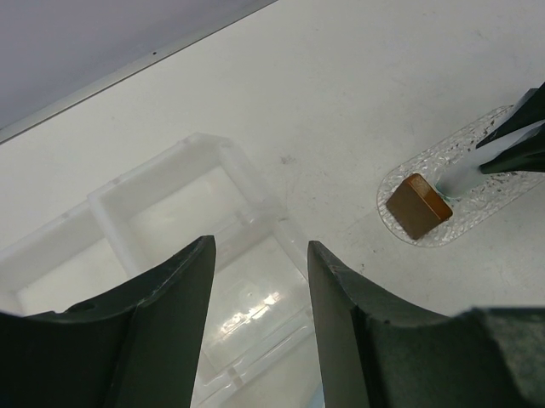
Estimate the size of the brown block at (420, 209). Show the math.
Physical size ≈ 5.8 cm
Endpoints: (400, 185), (434, 227)
Size in pixels = sqrt((434 - 400)^2 + (227 - 185)^2) = 54 px
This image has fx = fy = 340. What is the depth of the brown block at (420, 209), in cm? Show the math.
Distance from the camera = focal length * physical size / size in pixels = 340 * 5.8 / 54 = 36.5 cm
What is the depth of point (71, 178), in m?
0.462
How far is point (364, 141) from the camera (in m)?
0.471
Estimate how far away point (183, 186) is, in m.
0.447
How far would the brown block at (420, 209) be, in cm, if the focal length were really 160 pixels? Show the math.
Distance from the camera = focal length * physical size / size in pixels = 160 * 5.8 / 54 = 17.2 cm
